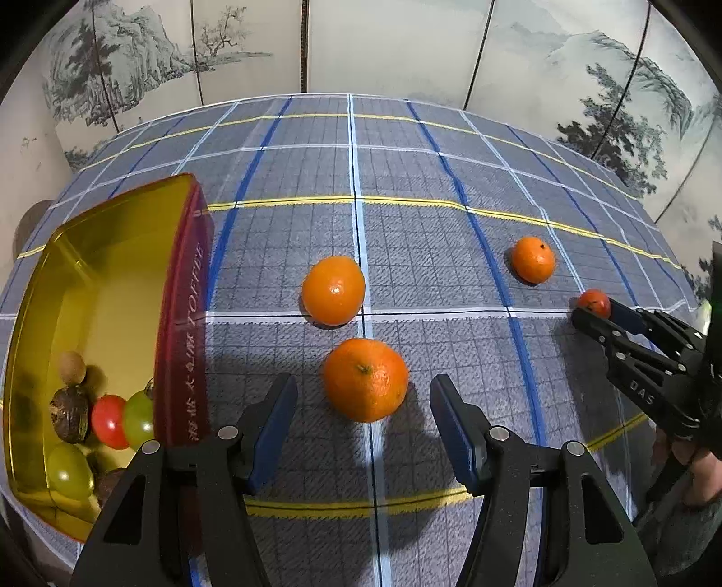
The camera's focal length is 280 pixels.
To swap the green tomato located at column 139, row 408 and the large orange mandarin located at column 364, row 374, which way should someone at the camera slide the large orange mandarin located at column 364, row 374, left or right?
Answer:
left
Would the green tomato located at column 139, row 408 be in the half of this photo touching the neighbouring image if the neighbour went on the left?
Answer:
yes
